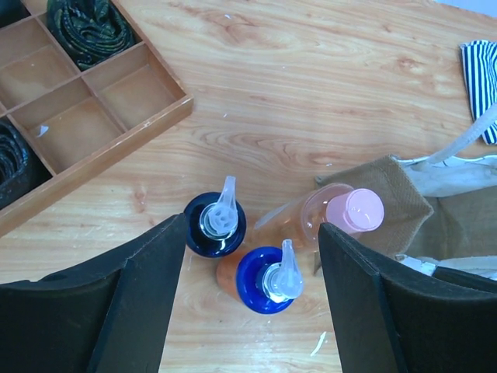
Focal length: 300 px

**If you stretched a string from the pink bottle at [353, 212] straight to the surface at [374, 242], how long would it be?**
About 0.096 metres.

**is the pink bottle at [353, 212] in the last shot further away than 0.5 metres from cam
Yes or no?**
No.

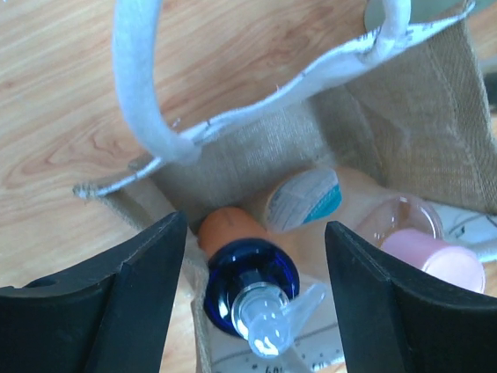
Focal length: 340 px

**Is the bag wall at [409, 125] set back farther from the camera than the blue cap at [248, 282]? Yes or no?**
Yes.

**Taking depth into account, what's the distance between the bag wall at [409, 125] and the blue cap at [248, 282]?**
About 0.174 metres.

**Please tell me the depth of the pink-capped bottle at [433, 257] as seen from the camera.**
About 0.128 metres.

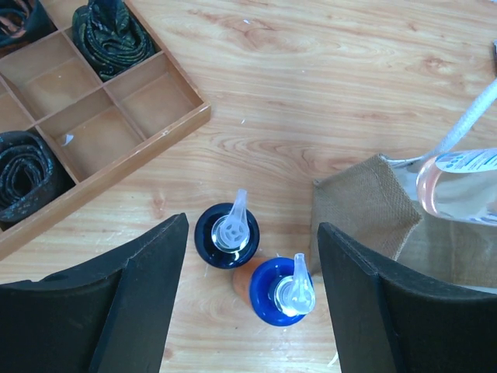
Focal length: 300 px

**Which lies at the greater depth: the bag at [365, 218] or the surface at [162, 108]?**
The surface at [162, 108].

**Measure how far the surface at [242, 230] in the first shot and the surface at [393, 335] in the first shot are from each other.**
About 0.190 metres.

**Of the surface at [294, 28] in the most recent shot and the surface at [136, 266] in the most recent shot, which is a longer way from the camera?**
The surface at [294, 28] in the most recent shot.

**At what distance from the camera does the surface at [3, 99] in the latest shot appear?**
About 0.365 metres.

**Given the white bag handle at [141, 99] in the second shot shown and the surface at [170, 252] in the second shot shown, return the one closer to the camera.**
The white bag handle at [141, 99] in the second shot shown.

